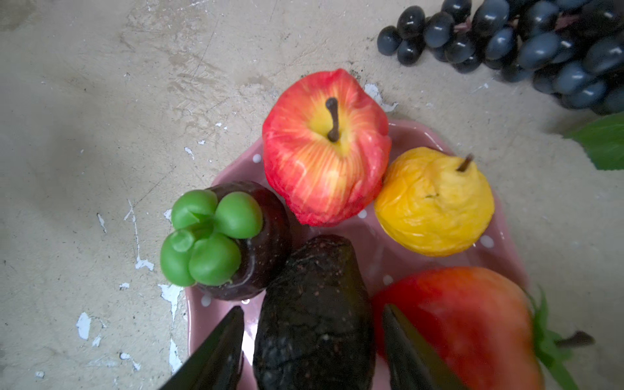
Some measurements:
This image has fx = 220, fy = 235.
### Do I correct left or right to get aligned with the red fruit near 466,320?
Right, judging by the image.

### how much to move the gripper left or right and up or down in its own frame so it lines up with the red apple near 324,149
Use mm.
Move 5 millimetres right and 64 millimetres up.

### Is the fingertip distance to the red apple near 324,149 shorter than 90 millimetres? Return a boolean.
true

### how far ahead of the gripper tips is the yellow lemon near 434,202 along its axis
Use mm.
Looks like 22 millimetres.

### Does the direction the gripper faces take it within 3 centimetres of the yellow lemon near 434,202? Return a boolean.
false

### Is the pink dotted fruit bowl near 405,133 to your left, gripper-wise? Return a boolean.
false

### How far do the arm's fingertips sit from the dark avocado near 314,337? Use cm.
Roughly 1.1 centimetres.

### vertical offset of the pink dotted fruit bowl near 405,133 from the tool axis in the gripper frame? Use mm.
Go 58 millimetres up.

